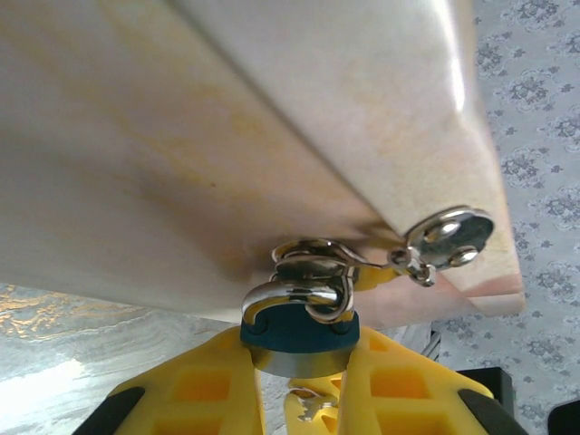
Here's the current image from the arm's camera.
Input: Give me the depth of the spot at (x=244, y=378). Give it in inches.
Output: 2.6 inches
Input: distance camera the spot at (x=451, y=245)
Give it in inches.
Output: 2.5 inches
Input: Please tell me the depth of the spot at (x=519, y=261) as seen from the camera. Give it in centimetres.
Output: 57.2 centimetres
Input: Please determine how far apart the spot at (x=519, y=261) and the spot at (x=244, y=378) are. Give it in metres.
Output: 0.631 metres
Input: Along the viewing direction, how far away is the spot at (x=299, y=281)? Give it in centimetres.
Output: 6.6 centimetres
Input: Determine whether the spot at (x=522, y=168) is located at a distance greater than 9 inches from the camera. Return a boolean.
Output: true
